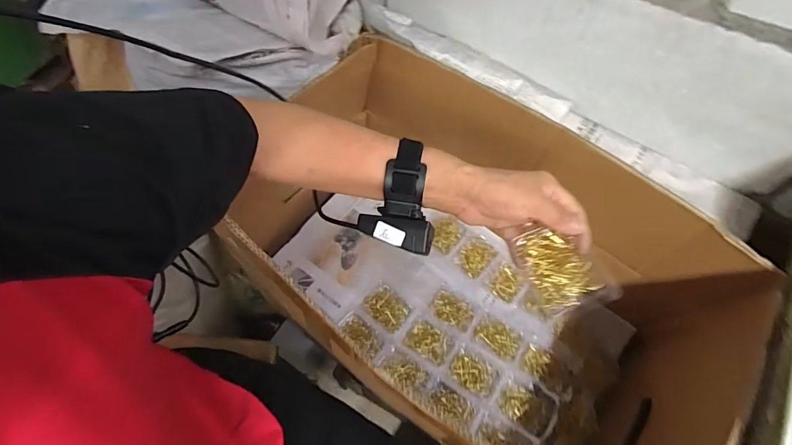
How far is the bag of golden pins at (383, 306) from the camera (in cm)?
68.7
